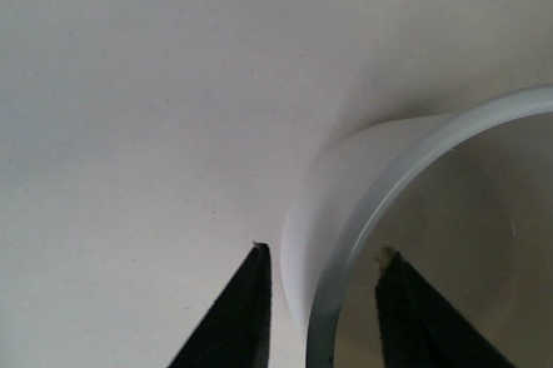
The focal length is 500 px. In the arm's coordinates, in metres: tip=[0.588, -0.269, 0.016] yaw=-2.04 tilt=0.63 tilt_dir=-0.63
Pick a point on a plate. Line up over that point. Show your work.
Plate: pixel (130, 36)
Spot straight below the gripper: (321, 261)
Gap right in the image ≈ -0.051 m
Gap up in the image ≈ 0.065 m
Image right, in the arm's axes = (cos(yaw), sin(yaw)) = (cos(-2.04), sin(-2.04)) = (-0.452, -0.892)
Image up, in the arm's axes = (-sin(yaw), cos(yaw)) = (0.892, -0.452)
Move = gap right · image right + gap up · image up = -0.051 · (-0.452, -0.892) + 0.065 · (0.892, -0.452) = (0.081, 0.016) m
New position = tip + move = (0.588, -0.269) + (0.081, 0.016) = (0.669, -0.253) m
Length of the move = √(0.081² + 0.016²) = 0.083 m
Already lined up (within 0.02 m)? 0.083 ≥ 0.02, so no
